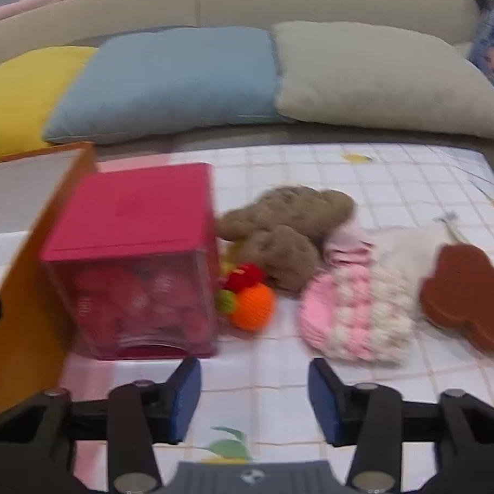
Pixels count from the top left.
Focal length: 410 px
(1) If the wrist camera were aimed at the orange pompom, which way should it pan to aim at the brown sponge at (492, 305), right or left?
[A] left [B] right
Solution: B
(2) With a single light equally far from each, which of the brown sponge or the orange pompom would shade a bigger patch of the surface behind it?
[A] the brown sponge [B] the orange pompom
Solution: A
(3) If an outpainting tool extended the scene outward past the brown sponge, away from the orange pompom, which border would grow, left or right?
[A] right [B] left
Solution: A
(4) At the same range, which of the orange pompom or the brown sponge would return more points to a depth camera?
[A] the brown sponge [B] the orange pompom
Solution: A
